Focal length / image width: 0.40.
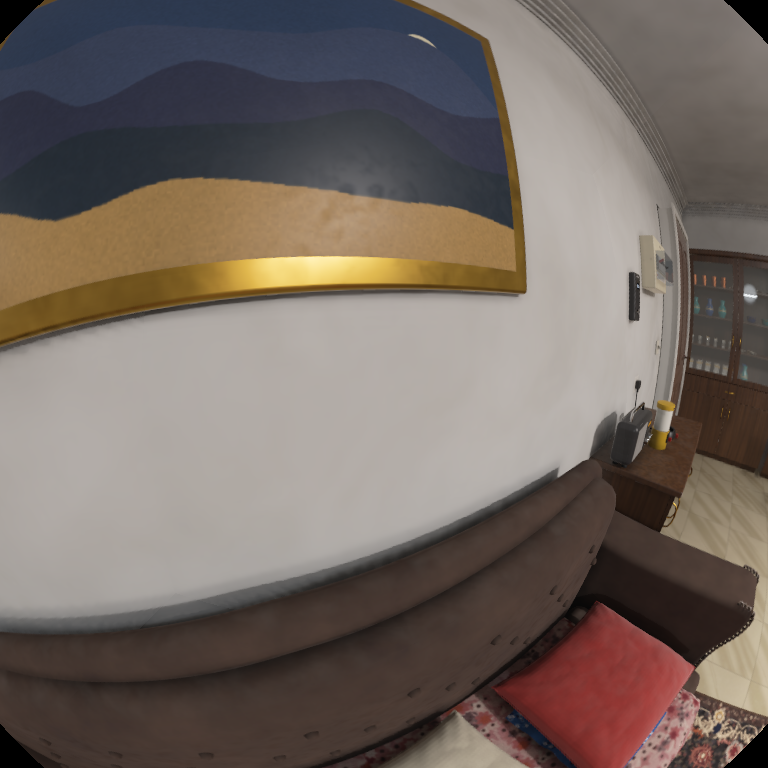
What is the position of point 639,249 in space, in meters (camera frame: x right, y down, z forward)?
(1.122, -0.590, 0.937)

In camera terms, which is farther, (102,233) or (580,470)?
(580,470)

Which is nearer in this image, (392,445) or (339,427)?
(339,427)

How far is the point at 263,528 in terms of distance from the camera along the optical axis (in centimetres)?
37.5

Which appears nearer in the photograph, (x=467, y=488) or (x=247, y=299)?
(x=247, y=299)

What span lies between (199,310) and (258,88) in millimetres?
288

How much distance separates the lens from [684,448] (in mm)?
810

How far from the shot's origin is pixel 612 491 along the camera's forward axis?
59.3cm

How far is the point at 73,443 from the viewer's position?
0.749 ft

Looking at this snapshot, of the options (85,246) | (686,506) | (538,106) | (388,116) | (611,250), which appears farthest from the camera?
(686,506)

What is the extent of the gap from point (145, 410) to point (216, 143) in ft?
1.017

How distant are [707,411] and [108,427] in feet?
12.689

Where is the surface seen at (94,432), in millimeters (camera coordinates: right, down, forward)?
(-336, 56, 244)

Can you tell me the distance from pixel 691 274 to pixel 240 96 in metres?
3.640

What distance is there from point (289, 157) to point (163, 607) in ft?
2.156

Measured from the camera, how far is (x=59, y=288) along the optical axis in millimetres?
182

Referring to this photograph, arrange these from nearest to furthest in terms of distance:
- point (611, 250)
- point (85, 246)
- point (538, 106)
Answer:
point (85, 246) → point (538, 106) → point (611, 250)

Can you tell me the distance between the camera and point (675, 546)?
528 millimetres

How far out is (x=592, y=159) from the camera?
25.37 inches

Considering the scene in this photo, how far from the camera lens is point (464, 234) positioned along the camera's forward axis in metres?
0.419

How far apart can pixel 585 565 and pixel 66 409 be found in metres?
1.030

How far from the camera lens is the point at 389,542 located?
0.496 meters

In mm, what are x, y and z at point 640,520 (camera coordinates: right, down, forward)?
(873, 465, 722)
